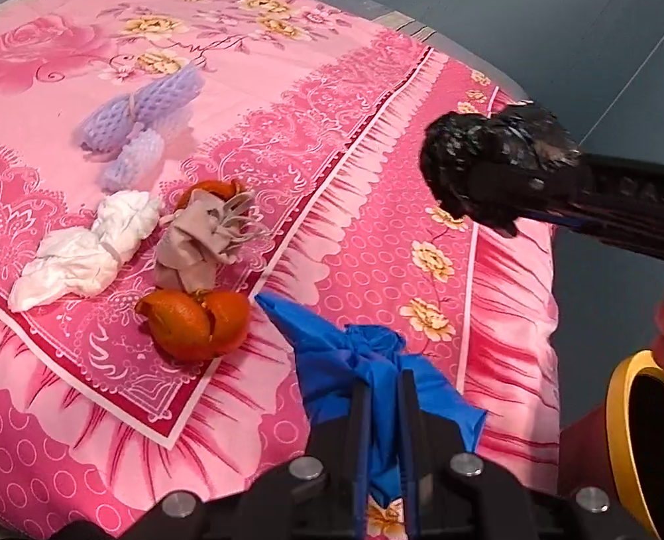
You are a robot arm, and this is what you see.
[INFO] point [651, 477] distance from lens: 14.0 in
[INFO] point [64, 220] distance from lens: 11.0 in
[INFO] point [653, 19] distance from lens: 40.7 in
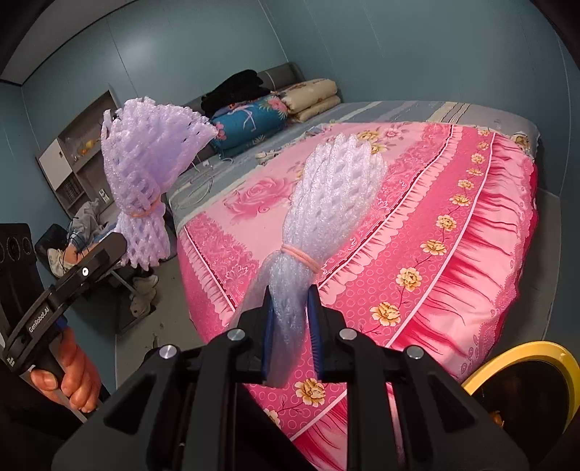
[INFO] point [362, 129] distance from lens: 38.4 in
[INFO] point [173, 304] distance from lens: 50.5 in
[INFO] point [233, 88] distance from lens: 56.9 in
